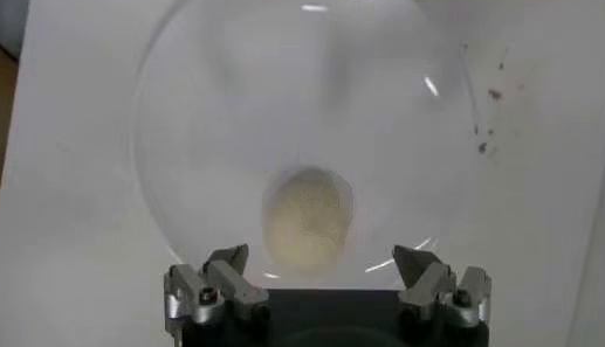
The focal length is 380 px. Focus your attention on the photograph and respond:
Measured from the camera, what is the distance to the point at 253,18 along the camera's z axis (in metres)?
0.332

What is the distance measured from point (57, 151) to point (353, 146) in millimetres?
269

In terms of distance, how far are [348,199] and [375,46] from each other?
14.7 centimetres

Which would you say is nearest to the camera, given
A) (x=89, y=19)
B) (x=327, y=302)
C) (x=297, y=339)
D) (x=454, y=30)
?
(x=297, y=339)

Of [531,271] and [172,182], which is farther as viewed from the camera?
[531,271]

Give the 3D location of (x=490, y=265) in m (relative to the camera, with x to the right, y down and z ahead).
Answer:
(0.201, 0.098, 0.409)

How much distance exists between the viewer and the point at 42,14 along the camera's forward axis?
32.5 centimetres

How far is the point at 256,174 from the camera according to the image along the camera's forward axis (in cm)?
36.0

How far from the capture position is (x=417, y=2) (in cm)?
36.6

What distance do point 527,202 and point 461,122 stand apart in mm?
122

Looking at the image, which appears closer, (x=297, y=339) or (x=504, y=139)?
(x=297, y=339)

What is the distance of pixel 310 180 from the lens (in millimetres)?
367

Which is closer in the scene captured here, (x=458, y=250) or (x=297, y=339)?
(x=297, y=339)

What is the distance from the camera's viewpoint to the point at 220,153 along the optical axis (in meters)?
0.353

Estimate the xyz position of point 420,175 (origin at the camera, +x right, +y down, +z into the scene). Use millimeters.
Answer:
(117, 2, 380)

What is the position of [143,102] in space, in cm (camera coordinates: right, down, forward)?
(-13.5, -6.0, 32.2)

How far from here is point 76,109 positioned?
1.104ft

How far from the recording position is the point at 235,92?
34.6cm

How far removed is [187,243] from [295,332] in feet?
0.757

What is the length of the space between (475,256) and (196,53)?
0.344 metres

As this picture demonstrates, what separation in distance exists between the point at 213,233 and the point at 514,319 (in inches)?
13.40

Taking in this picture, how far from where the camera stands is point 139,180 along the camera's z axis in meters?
0.327

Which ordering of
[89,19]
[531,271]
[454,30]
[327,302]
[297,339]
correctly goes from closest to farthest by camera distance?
[297,339] < [327,302] < [89,19] < [454,30] < [531,271]
